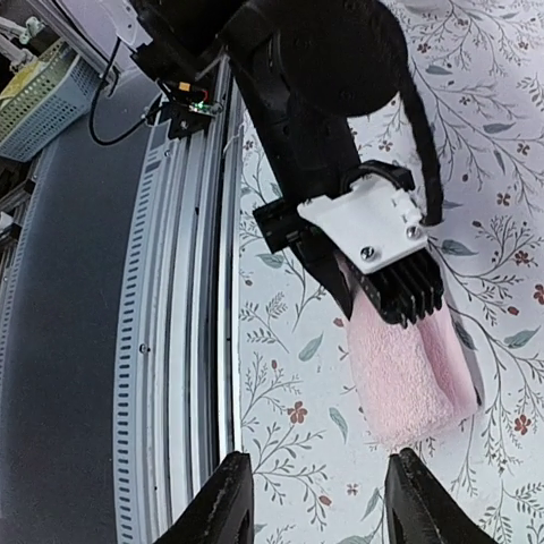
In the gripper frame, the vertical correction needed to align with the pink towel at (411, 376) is 0.090 m down.
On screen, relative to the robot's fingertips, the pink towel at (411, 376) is higher.
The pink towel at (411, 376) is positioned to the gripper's right.
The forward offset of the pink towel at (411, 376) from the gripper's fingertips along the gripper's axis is 0.138 m.
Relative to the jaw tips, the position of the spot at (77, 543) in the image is lower.
